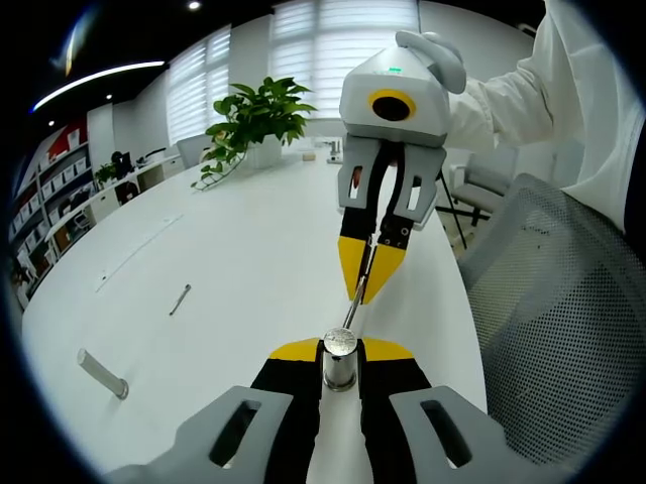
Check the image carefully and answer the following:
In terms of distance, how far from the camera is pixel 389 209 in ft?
0.50

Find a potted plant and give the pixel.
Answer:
(253, 115)

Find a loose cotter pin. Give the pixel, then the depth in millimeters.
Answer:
(181, 298), 210 millimeters

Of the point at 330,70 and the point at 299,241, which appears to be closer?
the point at 299,241

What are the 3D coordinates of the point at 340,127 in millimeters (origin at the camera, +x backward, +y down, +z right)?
(-2061, -1283, 47)

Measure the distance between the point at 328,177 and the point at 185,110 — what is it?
12.036 feet

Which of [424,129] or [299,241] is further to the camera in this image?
[299,241]

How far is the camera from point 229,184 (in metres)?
0.59

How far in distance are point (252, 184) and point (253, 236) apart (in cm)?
31.7

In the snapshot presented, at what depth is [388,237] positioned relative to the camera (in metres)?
0.14

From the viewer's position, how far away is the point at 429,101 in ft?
0.30

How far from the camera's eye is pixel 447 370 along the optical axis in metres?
0.15

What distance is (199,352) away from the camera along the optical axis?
0.513 ft

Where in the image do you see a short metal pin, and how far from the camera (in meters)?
(340, 359), 0.113 meters

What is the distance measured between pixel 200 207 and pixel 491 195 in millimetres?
1895

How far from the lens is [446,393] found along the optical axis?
5.1cm

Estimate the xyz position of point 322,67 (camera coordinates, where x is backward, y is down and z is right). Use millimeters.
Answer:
(-1724, -1961, -152)

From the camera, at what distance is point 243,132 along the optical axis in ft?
1.96

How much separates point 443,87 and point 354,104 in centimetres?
6.0

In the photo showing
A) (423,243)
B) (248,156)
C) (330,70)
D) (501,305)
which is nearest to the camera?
(501,305)
